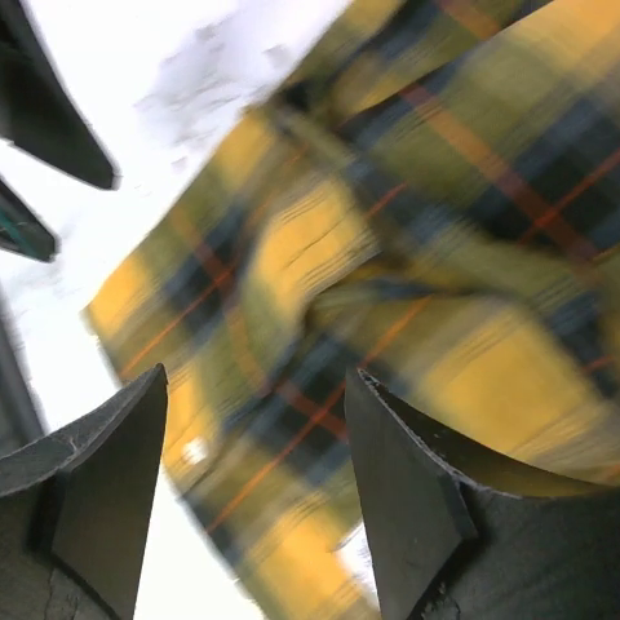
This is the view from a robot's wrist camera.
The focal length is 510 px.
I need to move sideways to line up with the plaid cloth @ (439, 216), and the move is 7.6 cm right.
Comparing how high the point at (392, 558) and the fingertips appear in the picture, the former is lower.
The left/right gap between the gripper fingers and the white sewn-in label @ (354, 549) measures 4.6 cm right.
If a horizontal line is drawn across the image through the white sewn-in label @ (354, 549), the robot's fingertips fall above it.
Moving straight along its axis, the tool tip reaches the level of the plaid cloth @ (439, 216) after 8.2 cm.
